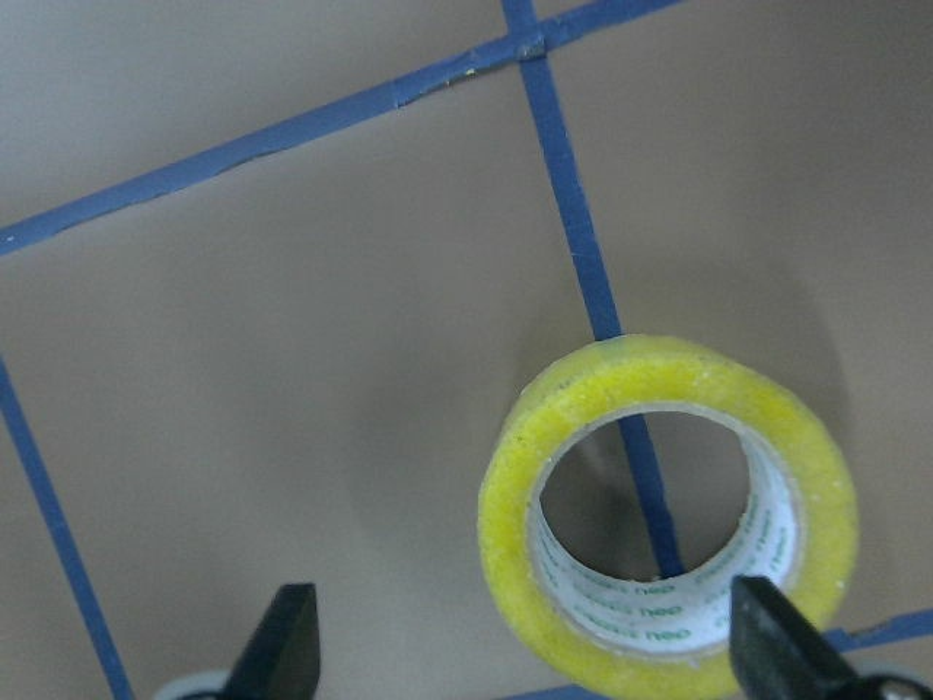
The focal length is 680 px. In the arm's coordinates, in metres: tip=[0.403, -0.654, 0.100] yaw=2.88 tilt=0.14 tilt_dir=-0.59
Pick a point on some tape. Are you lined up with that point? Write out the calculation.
Tape: at (633, 640)
Spot straight below the gripper: (530, 522)
Offset right in the picture ≈ 0.032 m
Offset up in the picture ≈ -0.043 m
Picture right, in the arm's axes = (cos(yaw), sin(yaw)) = (cos(2.88), sin(2.88)) = (-0.966, 0.259)
Picture up, in the arm's axes = (-sin(yaw), cos(yaw)) = (-0.259, -0.966)
Move = offset right · picture right + offset up · picture up = 0.032 · (-0.966, 0.259) + (-0.043) · (-0.259, -0.966) = (-0.020, 0.050) m
Goal = tip + move = (0.403, -0.654) + (-0.020, 0.050) = (0.383, -0.604) m
Length of the move = √((-0.020)² + 0.050²) = 0.054 m
Lined up (within 0.02 m)? 0.054 ≥ 0.02, so no
